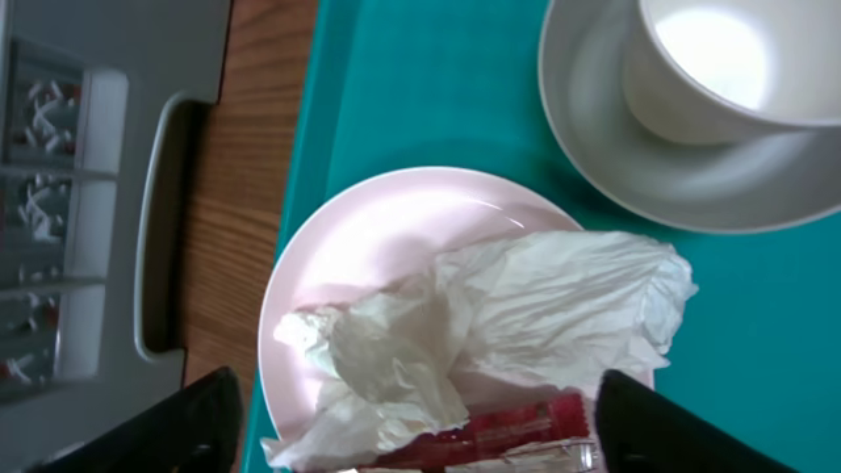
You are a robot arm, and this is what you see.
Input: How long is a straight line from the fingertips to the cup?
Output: 18.7 cm
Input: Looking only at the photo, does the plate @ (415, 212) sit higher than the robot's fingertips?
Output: yes
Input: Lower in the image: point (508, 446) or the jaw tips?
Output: point (508, 446)
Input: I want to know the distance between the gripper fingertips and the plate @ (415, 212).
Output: 11.9 cm
